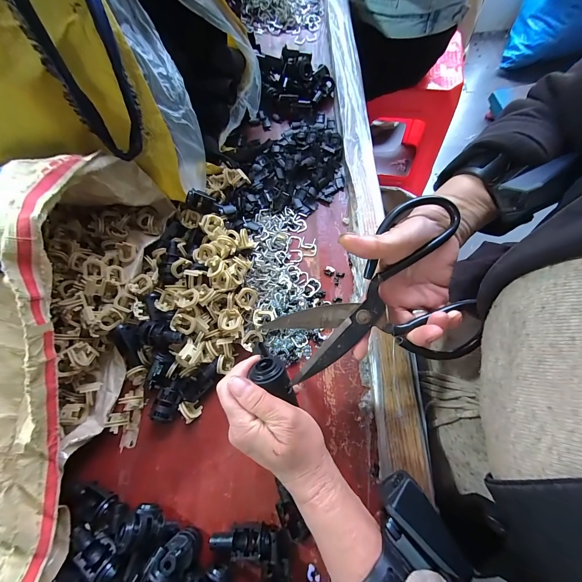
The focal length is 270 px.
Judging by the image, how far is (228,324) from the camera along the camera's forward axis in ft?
1.023

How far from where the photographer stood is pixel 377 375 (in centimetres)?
29.5

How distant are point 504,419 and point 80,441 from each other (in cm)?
37.6

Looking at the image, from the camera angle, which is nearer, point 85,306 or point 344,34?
point 85,306

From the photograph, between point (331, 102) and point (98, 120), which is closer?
point (98, 120)

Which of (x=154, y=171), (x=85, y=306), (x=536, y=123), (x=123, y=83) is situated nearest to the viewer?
(x=536, y=123)

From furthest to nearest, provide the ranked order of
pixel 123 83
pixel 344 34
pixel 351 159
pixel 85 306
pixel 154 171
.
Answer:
pixel 344 34 → pixel 351 159 → pixel 154 171 → pixel 85 306 → pixel 123 83

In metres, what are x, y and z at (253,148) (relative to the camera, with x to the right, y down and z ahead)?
(-0.060, -0.229, 0.434)

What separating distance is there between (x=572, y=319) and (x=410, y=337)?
0.101 metres

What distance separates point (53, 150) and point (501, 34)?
8.053 ft

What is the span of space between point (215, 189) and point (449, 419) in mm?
398

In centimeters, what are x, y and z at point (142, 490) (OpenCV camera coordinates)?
(-15.9, 21.4, 28.9)

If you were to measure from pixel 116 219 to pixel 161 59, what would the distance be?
0.196 metres

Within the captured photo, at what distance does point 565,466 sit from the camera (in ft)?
0.431

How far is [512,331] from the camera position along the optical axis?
179mm

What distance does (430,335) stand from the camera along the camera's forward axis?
21.4cm

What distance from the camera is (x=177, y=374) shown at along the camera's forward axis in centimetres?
30.9

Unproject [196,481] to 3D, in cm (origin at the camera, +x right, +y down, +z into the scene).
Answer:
(-10.0, 20.2, 28.6)

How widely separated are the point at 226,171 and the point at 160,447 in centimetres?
35.0

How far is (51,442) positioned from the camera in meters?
0.229

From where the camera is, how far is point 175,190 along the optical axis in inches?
14.21

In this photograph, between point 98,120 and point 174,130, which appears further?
point 174,130

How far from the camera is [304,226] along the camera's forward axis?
1.255ft
